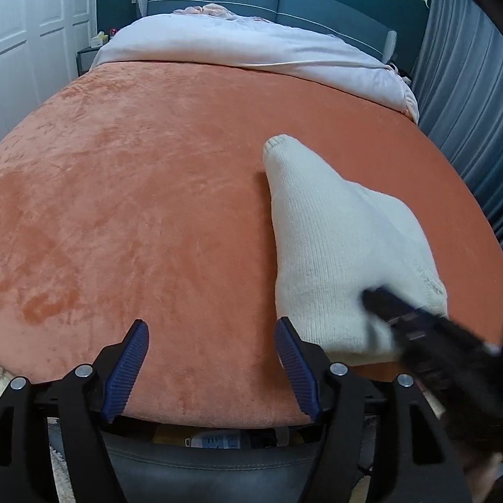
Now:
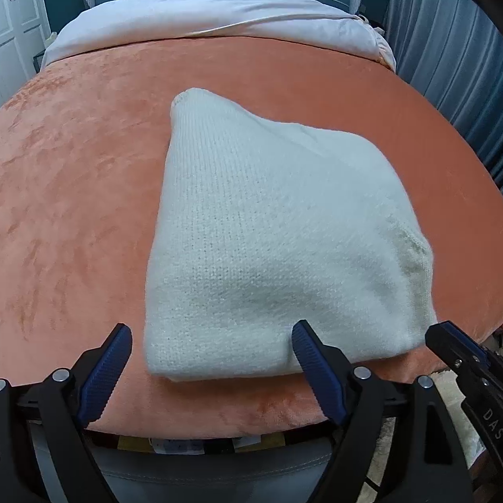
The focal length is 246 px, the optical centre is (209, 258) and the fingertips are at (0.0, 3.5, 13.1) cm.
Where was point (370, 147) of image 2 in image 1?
[406, 209]
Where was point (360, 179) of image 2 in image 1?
[402, 235]
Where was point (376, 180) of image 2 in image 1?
[411, 239]
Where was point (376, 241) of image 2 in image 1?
[410, 284]
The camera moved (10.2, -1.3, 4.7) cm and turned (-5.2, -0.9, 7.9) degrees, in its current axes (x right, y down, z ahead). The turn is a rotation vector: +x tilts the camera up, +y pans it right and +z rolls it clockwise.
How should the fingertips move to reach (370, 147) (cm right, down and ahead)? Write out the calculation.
Match in image 1: (406, 209)
Lens distortion: too large to triangulate
Estimated depth ≈ 20.4 cm
Right of the camera ≈ 17.3 cm
Down from the camera ≈ -11.9 cm
Offset = (right, down, depth) - fingertips = (17.3, -11.9, 20.4) - (0.0, 3.5, 13.1) = (17.3, -15.4, 7.3) cm
Would closing now pinch that exact spot? no
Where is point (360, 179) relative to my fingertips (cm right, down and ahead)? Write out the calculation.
Match in image 1: (402, 235)
Lens distortion: too large to triangulate
Estimated depth ≈ 17.2 cm
Right of the camera ≈ 12.8 cm
Down from the camera ≈ -6.7 cm
Offset = (right, down, depth) - fingertips = (12.8, -6.7, 17.2) - (0.0, 3.5, 13.1) = (12.8, -10.2, 4.1) cm
Would closing now pinch that exact spot? no
